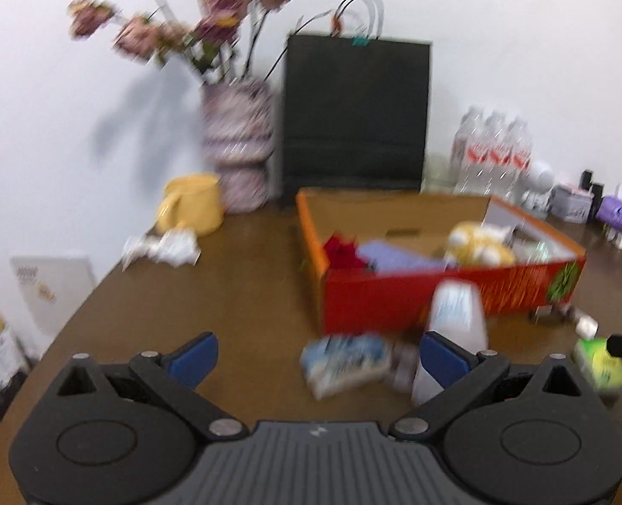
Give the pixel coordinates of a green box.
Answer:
(602,363)

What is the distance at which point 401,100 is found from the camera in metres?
0.482

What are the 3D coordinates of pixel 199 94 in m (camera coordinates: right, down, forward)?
(-0.232, -0.329, 0.573)

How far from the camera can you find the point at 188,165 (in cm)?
63.8

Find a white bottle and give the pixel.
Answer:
(457,312)

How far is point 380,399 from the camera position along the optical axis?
0.213 meters

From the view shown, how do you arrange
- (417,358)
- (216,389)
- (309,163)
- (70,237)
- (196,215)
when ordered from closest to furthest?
(216,389), (417,358), (196,215), (309,163), (70,237)

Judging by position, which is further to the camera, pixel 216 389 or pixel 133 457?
pixel 216 389

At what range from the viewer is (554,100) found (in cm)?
55.0

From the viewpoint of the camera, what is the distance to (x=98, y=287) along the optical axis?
339 millimetres

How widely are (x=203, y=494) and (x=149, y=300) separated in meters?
0.329

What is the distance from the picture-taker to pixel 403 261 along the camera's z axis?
1.253 ft

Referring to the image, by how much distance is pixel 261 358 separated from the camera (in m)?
0.253

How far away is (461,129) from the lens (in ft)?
1.939

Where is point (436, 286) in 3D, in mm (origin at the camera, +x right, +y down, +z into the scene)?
(104, 28, 250)

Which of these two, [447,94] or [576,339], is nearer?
[576,339]

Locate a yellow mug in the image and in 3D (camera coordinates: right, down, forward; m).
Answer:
(194, 204), at (-0.177, -0.074, 0.456)

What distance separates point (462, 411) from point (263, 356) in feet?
0.701

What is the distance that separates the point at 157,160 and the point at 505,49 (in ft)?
2.727

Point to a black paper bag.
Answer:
[355, 112]

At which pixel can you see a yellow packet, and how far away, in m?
(479, 244), 0.337 m

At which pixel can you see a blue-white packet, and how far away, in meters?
(347, 363), 0.224 meters
